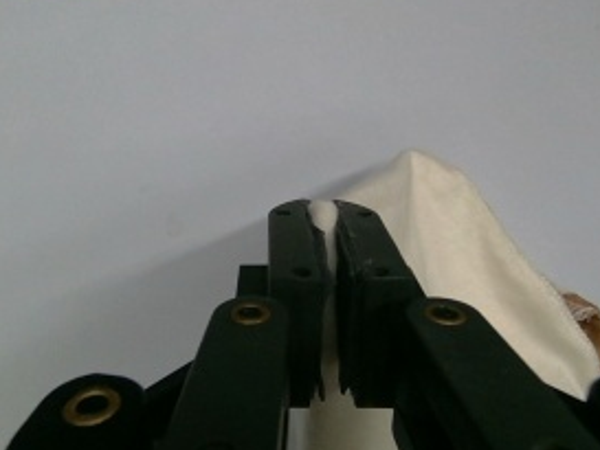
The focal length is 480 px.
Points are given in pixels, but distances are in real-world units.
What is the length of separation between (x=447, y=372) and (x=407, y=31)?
0.236 meters

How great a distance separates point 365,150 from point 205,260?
0.088 m

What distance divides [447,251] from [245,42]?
138mm

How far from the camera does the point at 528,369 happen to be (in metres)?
0.063

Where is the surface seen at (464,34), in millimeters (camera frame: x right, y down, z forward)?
(92, -106, 270)

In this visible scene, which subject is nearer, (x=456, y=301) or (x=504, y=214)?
(x=456, y=301)

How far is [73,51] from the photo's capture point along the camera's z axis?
0.206 metres

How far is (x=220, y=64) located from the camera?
221 millimetres

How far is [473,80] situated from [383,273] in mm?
201

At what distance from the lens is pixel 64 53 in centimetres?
20.5

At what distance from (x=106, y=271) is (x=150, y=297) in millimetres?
18

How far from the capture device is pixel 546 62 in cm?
27.3

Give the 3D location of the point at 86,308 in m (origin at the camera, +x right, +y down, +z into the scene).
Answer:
(-0.071, 0.028, 0.156)

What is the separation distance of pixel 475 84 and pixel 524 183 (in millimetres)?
61

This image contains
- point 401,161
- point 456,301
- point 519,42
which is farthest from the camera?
point 519,42

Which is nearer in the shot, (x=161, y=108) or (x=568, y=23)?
(x=161, y=108)

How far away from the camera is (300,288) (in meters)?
0.083

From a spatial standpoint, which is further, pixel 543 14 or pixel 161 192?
pixel 543 14

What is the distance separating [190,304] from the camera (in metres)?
0.164

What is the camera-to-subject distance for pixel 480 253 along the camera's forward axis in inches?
6.88

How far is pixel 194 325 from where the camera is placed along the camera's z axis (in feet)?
0.527

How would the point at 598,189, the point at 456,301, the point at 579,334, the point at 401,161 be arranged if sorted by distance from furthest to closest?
the point at 598,189, the point at 401,161, the point at 579,334, the point at 456,301

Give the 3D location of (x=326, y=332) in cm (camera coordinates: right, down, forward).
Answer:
(0.5, 2.2, 9.6)
